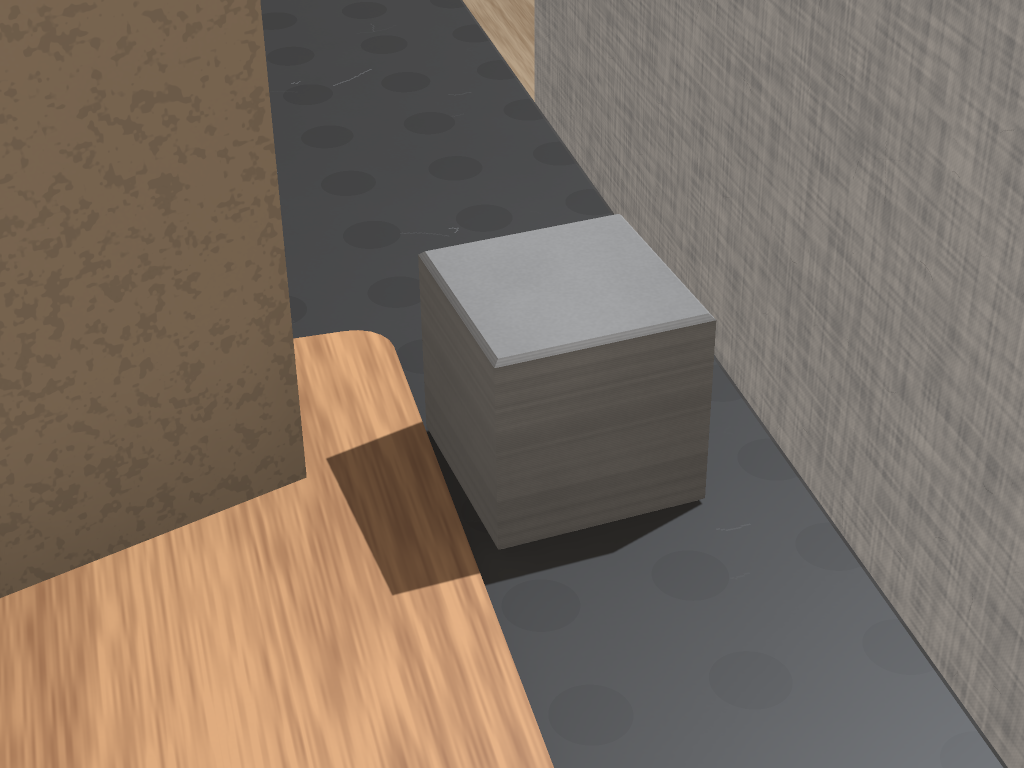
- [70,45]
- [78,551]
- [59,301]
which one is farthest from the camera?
[78,551]

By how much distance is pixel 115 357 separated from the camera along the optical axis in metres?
0.314

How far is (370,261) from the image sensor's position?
0.433 metres

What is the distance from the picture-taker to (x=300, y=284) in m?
0.424

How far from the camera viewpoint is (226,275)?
320 millimetres

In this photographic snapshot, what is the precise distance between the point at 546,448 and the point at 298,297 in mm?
113

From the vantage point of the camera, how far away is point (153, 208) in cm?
30.4

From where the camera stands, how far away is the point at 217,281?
0.319 meters

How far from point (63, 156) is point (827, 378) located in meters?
0.668

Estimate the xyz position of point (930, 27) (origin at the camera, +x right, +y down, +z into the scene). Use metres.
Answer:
(0.180, -0.153, 0.744)

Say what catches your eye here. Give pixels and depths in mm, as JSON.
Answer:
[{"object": "block", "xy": [565, 377], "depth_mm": 321}]

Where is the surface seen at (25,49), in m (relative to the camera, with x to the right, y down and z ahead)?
(-0.078, -0.054, 0.277)

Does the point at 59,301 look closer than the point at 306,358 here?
Yes

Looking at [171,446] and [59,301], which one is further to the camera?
[171,446]

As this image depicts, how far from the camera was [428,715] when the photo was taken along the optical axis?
29.8 cm

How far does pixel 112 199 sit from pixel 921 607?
2.058 ft

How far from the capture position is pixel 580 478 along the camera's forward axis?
335 millimetres

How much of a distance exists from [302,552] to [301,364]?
67mm
